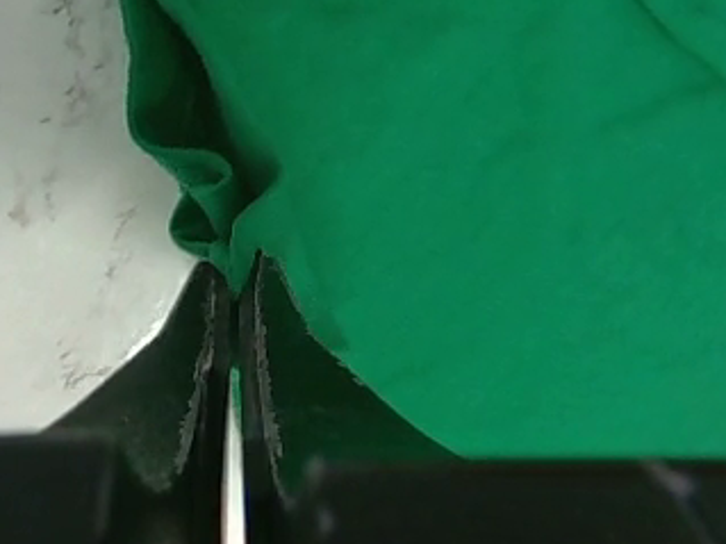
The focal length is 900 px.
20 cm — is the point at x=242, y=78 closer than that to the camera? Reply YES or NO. YES.
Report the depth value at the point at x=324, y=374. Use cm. 9.7 cm.
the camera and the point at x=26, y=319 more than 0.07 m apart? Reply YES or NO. YES.
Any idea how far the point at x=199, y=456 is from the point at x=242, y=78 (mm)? 108 mm.
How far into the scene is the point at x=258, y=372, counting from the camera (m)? 0.096 m.
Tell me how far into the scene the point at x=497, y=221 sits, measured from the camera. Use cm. 23.2 cm.
